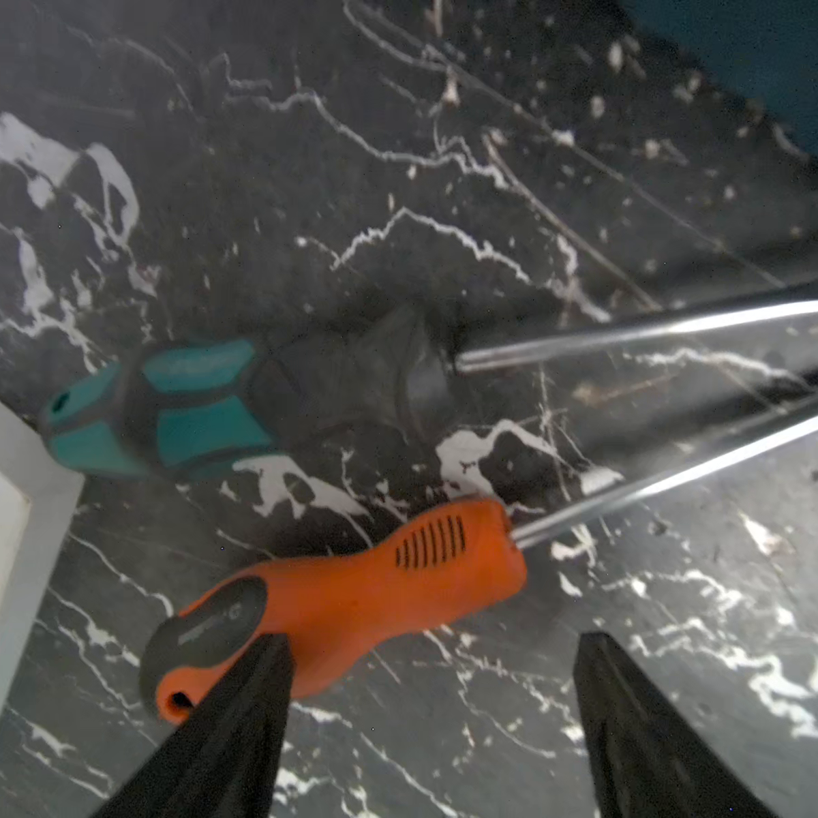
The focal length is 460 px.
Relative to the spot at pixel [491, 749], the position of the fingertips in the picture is higher.
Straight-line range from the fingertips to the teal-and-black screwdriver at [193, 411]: 3 in.
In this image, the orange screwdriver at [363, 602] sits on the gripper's left.
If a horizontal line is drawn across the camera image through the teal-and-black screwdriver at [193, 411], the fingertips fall below it.
